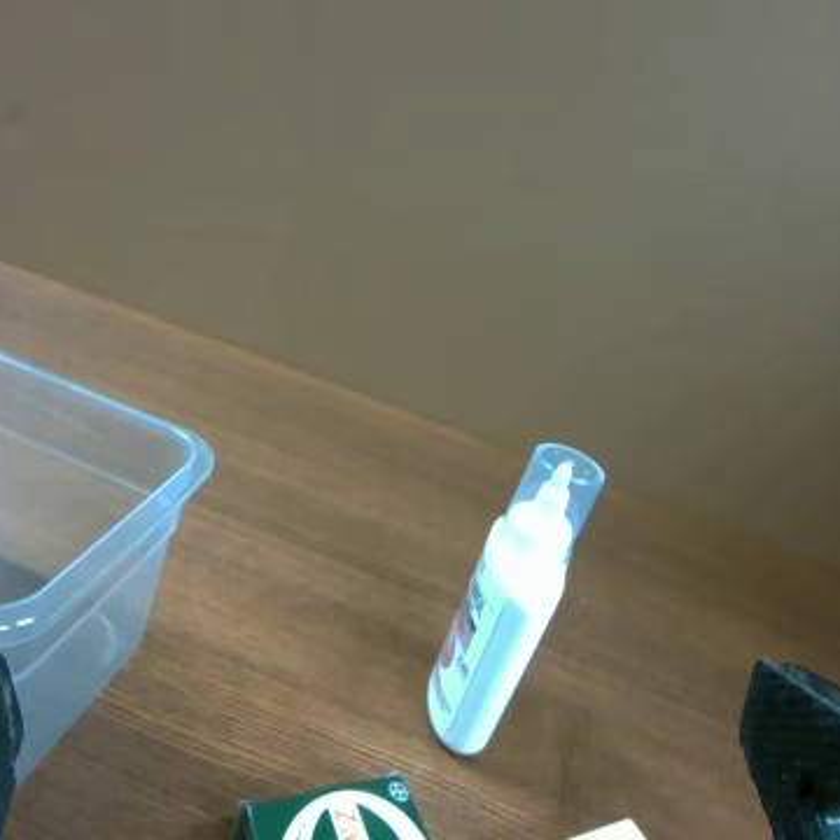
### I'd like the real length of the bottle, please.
141 mm

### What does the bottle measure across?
35 mm

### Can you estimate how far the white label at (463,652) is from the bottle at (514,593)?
46 mm

